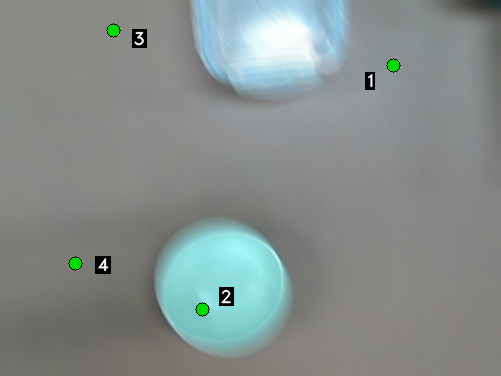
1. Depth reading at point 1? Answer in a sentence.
The estimated depth of point 1 from the camera is 0.592 m.
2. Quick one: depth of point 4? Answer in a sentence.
Point 4 sits 0.610 m from the camera.
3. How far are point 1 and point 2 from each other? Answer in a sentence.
The actual distance between point 1 and point 2 is close to 0.337 m.
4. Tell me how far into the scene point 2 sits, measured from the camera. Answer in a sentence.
The range from the camera to point 2 is 0.602 m.
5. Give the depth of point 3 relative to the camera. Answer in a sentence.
The distance between the lens and point 3 is 0.587 m.
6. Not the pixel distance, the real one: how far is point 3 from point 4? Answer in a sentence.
From point 3 to point 4 it is 0.257 m.
